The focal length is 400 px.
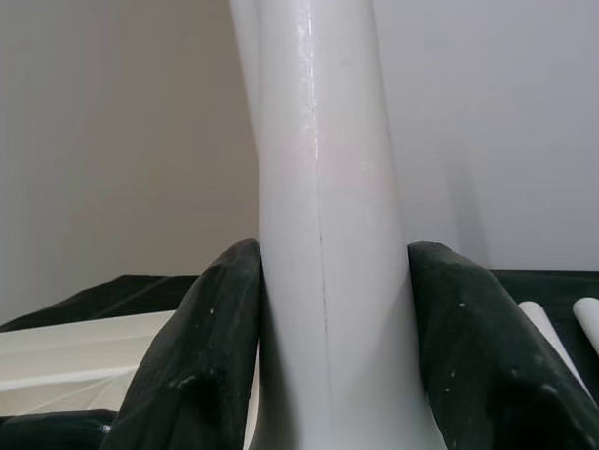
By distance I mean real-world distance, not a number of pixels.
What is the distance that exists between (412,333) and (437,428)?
0.018 meters

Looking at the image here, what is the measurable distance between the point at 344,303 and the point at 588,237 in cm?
47.2

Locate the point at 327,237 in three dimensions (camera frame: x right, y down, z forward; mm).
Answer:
(5, 2, 78)

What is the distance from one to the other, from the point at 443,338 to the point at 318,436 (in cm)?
2.8

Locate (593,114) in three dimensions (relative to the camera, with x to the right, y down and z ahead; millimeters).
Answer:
(308, -116, 413)

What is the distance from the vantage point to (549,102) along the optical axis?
0.429 m

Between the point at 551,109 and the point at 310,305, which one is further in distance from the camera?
the point at 551,109

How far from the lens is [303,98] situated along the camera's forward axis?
0.284ft

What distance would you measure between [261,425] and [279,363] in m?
0.011

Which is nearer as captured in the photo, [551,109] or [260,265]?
[260,265]

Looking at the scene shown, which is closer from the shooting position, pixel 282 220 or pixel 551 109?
pixel 282 220

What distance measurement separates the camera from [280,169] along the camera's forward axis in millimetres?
85

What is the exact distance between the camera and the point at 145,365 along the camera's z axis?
0.063 metres

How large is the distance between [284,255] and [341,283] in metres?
0.013

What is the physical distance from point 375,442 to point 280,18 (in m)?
0.092

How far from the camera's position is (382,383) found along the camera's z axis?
0.237 feet

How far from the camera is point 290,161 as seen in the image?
8.4 centimetres

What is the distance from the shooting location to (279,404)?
0.074 meters

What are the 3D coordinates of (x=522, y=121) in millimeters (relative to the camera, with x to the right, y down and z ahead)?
(252, -117, 444)

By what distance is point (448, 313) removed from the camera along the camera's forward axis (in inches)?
2.66

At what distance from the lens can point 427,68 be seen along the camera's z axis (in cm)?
46.9
